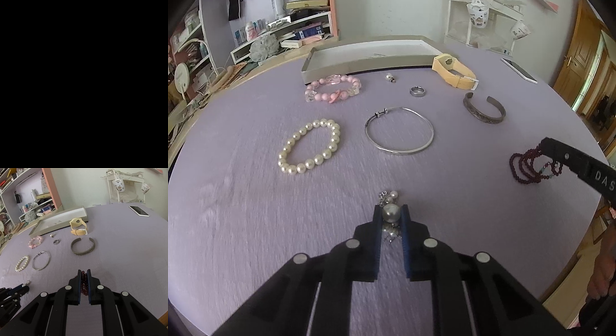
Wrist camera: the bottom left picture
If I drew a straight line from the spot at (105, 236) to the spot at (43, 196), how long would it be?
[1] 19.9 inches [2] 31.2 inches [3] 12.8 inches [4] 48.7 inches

2

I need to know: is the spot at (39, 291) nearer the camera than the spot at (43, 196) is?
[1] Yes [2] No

1

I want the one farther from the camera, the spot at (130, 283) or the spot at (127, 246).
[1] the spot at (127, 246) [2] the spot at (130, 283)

1

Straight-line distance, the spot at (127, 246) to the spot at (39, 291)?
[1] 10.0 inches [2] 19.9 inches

1

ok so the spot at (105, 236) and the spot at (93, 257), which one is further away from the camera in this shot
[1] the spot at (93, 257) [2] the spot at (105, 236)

2

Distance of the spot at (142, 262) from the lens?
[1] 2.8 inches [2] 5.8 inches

2

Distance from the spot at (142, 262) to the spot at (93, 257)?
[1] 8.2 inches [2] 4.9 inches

2

